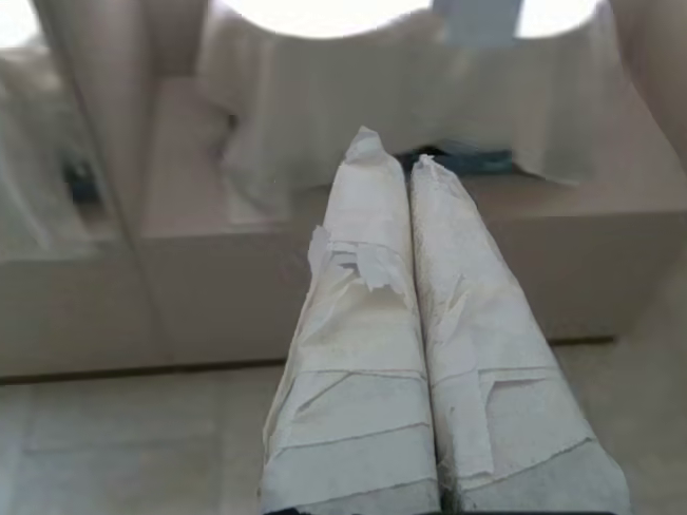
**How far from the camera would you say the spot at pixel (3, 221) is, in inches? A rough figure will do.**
approximately 37 in

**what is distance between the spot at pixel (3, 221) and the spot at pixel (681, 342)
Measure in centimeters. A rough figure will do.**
approximately 123 cm

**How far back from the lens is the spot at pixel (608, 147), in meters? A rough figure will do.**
approximately 1.09 m

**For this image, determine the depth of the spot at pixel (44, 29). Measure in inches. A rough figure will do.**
approximately 27 in

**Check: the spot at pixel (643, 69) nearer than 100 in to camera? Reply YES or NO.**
YES

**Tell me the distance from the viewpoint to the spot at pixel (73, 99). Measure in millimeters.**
approximately 756 mm

